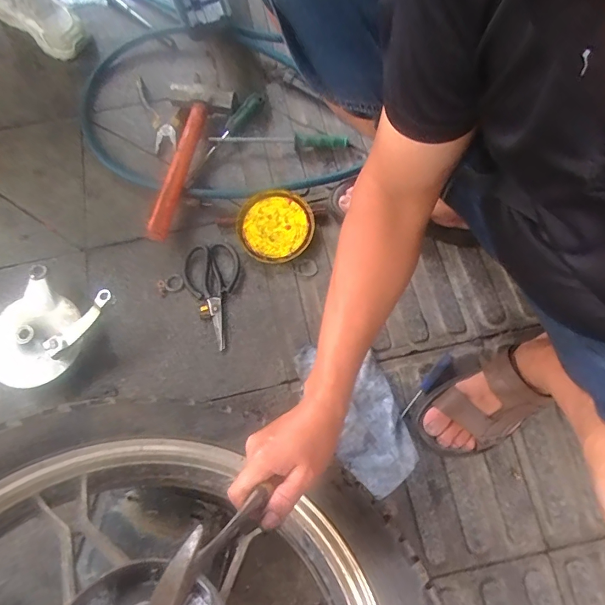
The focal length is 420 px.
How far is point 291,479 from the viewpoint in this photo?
39.8 centimetres

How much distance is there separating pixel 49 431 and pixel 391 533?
39.3 centimetres

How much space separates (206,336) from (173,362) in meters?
0.06

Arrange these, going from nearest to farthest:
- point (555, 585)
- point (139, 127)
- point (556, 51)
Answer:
point (556, 51)
point (555, 585)
point (139, 127)

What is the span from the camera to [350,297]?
0.42 m

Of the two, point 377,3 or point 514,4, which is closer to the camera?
point 514,4

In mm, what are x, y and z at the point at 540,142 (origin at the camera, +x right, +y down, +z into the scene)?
(134, -90, 238)

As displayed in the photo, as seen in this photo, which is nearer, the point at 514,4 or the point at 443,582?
the point at 514,4

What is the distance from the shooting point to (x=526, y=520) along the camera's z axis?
0.59 m

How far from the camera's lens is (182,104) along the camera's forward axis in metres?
0.79

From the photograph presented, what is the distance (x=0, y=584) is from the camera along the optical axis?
1.939ft

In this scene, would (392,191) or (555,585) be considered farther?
(555,585)

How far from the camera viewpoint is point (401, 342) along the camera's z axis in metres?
0.65

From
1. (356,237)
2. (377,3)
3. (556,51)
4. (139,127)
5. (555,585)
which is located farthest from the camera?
(139,127)

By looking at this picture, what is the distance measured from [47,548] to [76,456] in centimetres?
24.6

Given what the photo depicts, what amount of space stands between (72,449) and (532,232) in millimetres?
509

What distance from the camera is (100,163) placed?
773mm

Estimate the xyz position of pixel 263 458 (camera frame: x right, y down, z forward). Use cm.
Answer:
(-3.6, 14.6, 39.6)

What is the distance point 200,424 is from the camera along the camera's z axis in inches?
21.10

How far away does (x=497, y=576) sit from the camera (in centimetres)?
57.5

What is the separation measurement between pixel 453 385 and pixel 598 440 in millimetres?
266

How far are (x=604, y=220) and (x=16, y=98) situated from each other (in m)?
0.98

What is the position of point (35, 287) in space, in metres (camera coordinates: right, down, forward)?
(-0.412, -0.022, 0.656)
